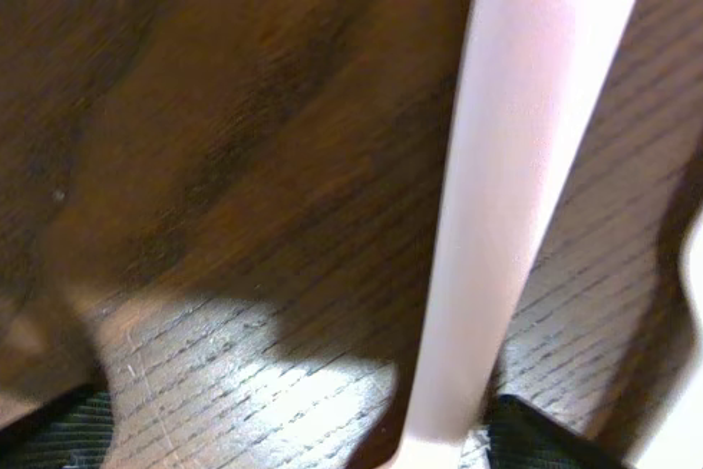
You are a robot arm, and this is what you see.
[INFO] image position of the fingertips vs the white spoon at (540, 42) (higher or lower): lower
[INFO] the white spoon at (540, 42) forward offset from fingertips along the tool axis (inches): 0.3
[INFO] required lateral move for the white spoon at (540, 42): right
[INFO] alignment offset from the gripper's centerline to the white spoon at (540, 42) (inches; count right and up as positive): (1.5, 2.8)
